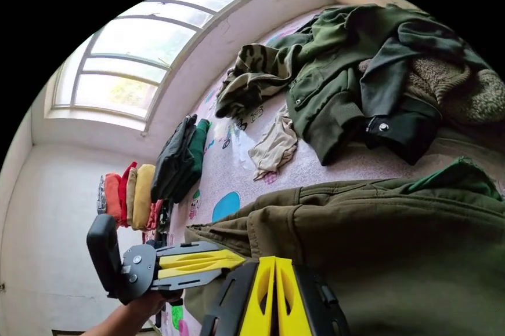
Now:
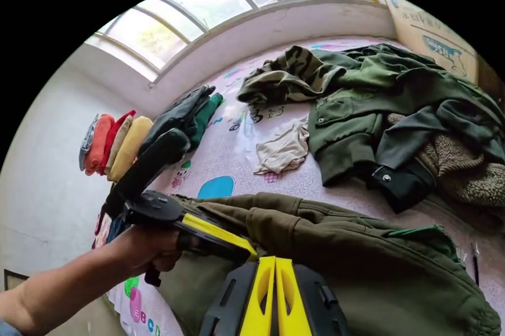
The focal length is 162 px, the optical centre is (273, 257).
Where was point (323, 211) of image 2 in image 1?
[327, 191]
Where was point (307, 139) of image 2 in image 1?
[291, 125]
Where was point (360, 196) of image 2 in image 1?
[366, 161]
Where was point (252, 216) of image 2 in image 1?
[251, 220]
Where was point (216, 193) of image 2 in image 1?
[226, 212]
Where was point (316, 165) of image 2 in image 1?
[309, 147]
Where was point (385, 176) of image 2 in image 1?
[382, 126]
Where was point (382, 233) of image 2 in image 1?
[400, 190]
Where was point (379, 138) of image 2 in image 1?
[358, 90]
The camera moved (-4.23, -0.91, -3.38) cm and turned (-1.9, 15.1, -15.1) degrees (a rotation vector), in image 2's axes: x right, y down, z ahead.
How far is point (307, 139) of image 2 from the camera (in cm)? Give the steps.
In image 1: (291, 125)
Lens distortion: too large to triangulate
Estimated depth ≈ 34.8 cm
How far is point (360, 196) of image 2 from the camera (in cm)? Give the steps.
In image 1: (366, 161)
Lens distortion: too large to triangulate
Estimated depth ≈ 28.6 cm
